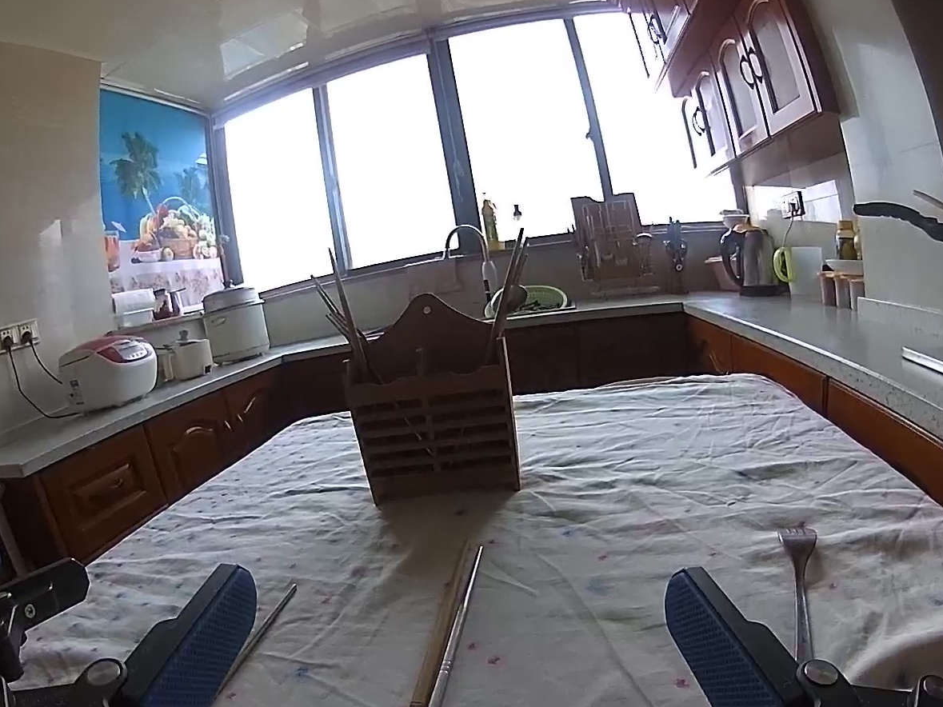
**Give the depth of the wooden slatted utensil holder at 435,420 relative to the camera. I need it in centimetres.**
44.1

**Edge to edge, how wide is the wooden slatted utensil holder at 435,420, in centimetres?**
14.8

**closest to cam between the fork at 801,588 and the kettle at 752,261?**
fork

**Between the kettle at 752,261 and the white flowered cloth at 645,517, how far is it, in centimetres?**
142.1

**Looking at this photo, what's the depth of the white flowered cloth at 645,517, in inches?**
14.0

